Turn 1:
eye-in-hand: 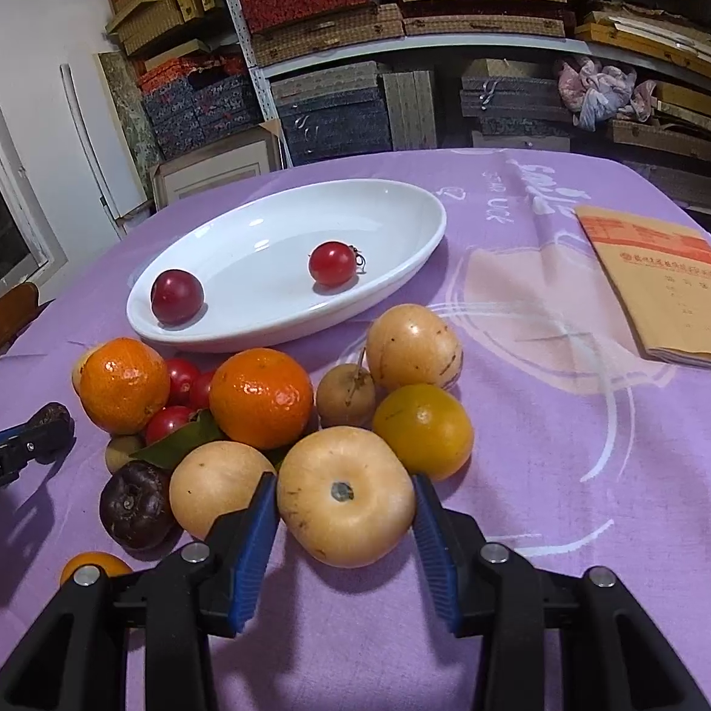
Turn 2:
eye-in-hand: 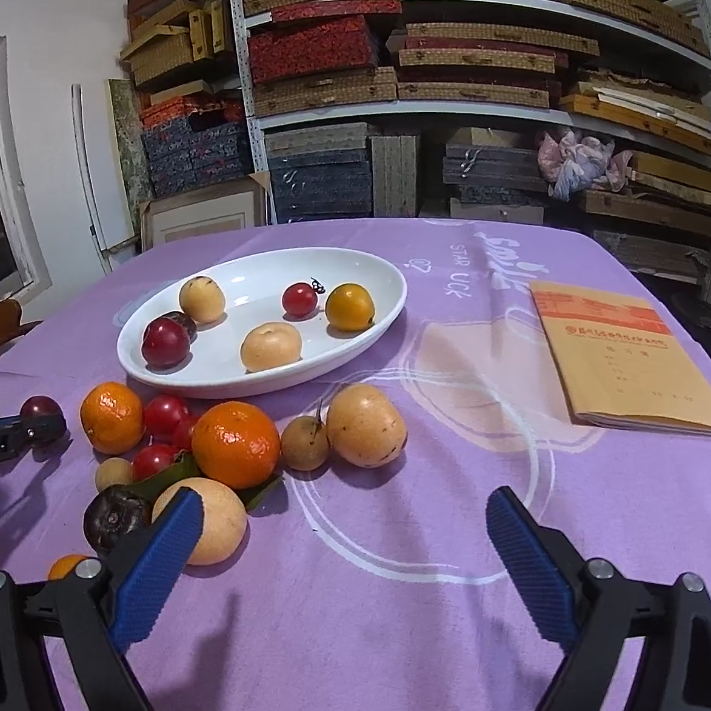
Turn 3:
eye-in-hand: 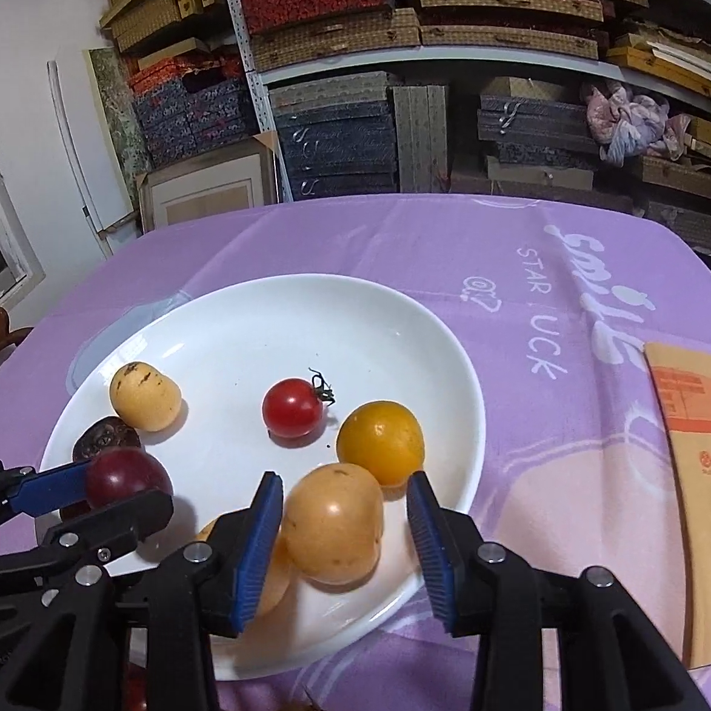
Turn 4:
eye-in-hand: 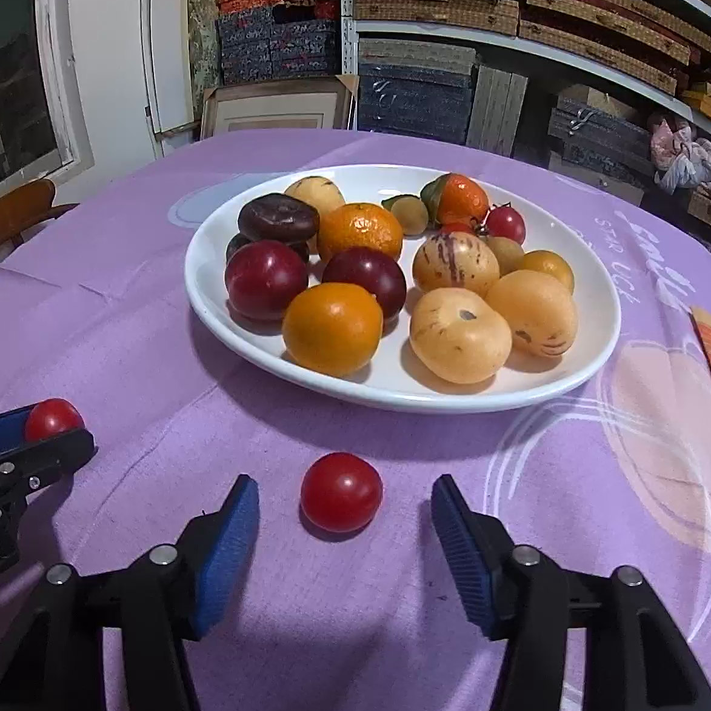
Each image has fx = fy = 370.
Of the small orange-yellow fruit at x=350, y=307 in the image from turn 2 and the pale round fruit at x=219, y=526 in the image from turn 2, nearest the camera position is the pale round fruit.
